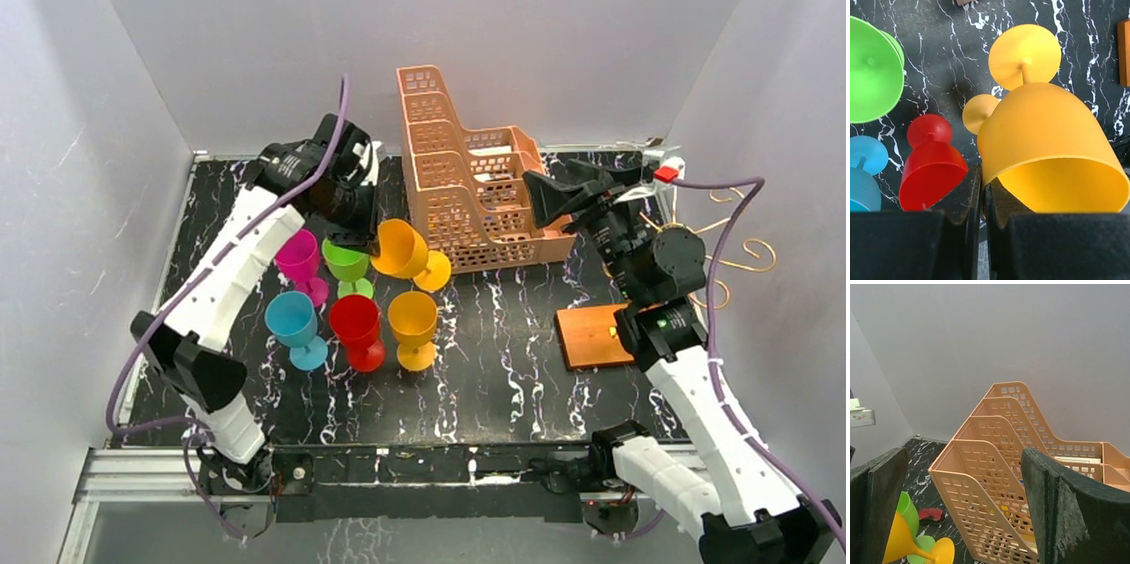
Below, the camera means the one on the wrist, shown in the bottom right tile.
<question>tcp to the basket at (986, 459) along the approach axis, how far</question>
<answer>~13.8 cm</answer>
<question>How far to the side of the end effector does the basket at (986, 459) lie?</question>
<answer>3.1 cm right</answer>
